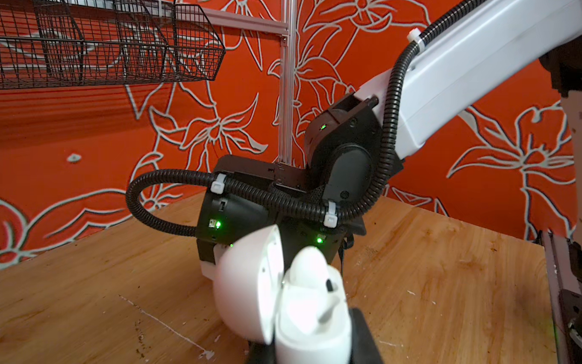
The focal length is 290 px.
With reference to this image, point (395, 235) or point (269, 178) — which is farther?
point (395, 235)

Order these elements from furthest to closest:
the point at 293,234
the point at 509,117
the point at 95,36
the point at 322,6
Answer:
the point at 322,6 > the point at 509,117 > the point at 95,36 > the point at 293,234

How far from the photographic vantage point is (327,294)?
0.260 ft

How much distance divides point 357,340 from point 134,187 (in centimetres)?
23.5

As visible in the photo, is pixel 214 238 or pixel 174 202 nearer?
pixel 214 238

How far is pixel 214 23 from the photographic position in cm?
66.4

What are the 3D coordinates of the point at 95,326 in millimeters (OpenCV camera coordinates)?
(-247, 170, 397)

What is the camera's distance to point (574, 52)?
0.757 ft

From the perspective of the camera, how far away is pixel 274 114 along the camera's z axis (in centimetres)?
93.8

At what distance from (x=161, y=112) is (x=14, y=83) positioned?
0.903 ft

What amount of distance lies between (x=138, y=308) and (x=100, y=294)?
6.9 centimetres

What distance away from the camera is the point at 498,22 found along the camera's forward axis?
190mm

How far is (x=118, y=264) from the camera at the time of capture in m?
0.502

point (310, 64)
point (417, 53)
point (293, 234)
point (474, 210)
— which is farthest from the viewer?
point (310, 64)

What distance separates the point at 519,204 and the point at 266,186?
673mm

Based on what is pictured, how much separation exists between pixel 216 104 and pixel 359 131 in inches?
24.34

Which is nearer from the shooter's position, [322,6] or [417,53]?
[417,53]

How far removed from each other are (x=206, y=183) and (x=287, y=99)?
0.756m

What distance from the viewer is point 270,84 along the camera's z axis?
2.914ft

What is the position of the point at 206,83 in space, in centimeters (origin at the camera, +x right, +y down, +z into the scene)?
(-20.8, -23.1, 71.7)

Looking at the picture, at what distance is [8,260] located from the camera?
51.9 cm

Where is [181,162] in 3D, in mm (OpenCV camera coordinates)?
(-265, -47, 723)

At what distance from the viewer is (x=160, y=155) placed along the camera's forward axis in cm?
67.6
